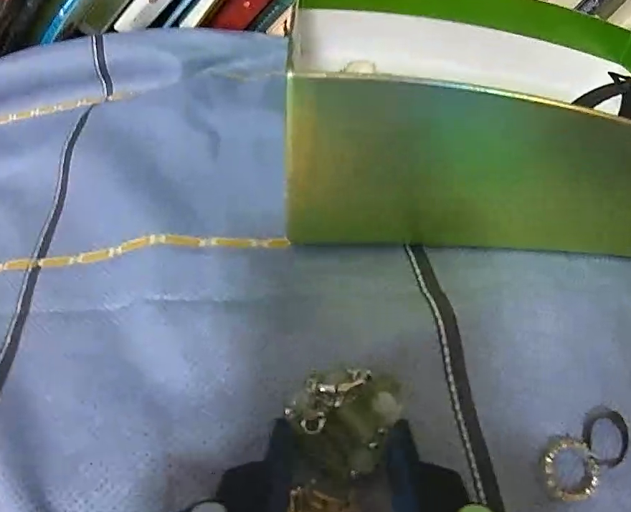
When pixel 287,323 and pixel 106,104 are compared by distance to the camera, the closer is pixel 287,323.
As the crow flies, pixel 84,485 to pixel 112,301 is 71 millimeters.
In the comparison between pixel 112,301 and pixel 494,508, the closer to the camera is pixel 494,508.
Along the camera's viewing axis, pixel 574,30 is 274 millimeters out.
